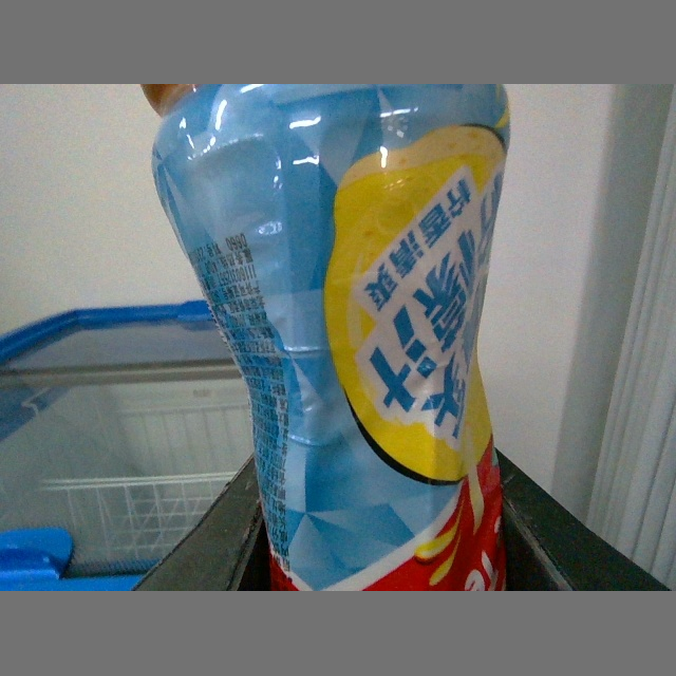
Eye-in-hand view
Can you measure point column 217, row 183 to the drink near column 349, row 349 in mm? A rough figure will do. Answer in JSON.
{"estimate_mm": 30}
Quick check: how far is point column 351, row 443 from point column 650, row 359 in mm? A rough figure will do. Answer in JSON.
{"estimate_mm": 709}
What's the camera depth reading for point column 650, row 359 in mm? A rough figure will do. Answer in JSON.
{"estimate_mm": 607}
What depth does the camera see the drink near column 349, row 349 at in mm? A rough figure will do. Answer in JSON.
{"estimate_mm": 61}
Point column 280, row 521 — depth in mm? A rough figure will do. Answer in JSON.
{"estimate_mm": 66}
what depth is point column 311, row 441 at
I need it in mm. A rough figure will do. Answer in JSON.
{"estimate_mm": 62}
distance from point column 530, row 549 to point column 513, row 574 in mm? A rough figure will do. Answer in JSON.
{"estimate_mm": 9}
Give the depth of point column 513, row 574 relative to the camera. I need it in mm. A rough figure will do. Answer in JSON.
{"estimate_mm": 72}
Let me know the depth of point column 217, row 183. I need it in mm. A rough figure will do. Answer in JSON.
{"estimate_mm": 60}
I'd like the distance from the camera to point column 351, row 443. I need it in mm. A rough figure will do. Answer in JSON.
{"estimate_mm": 62}
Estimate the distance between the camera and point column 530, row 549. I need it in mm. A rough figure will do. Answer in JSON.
{"estimate_mm": 66}
